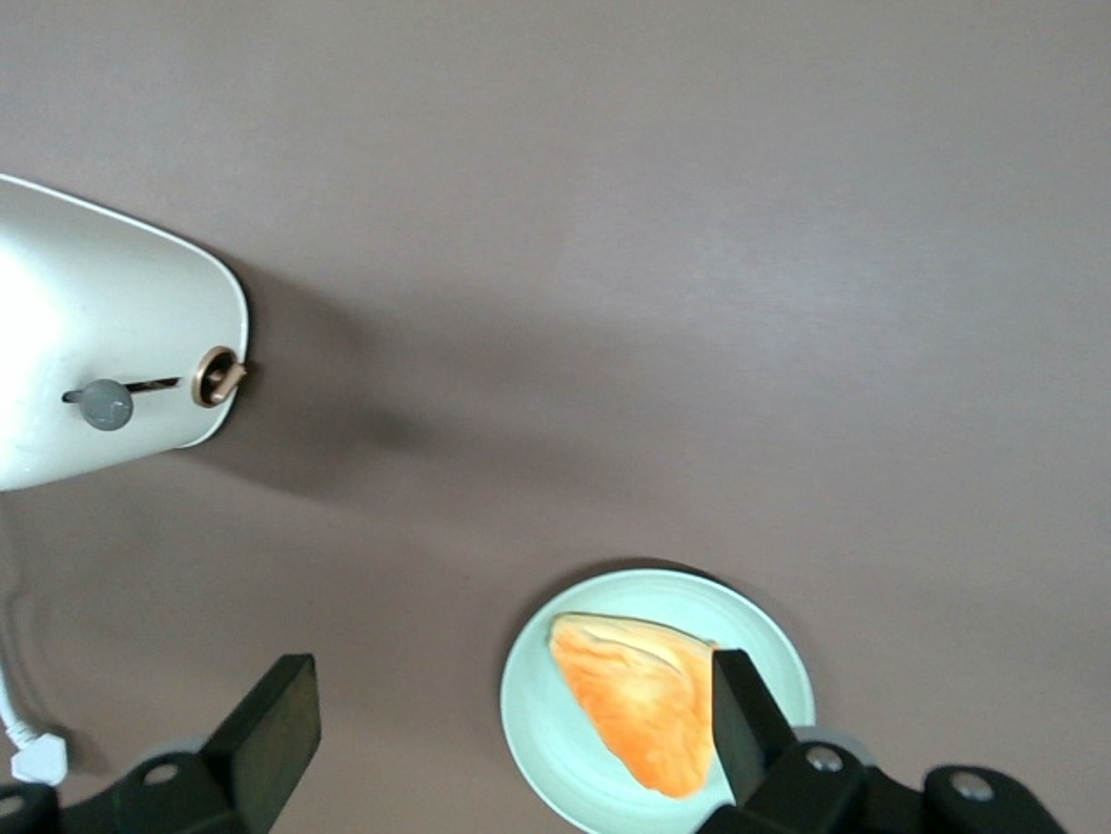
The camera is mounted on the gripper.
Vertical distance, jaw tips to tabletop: 27.9 cm
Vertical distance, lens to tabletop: 42.1 cm
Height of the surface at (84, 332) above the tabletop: 14.0 cm
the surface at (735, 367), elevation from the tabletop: 0.0 cm
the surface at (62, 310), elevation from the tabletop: 14.8 cm
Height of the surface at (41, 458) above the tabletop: 14.7 cm
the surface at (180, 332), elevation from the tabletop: 7.8 cm
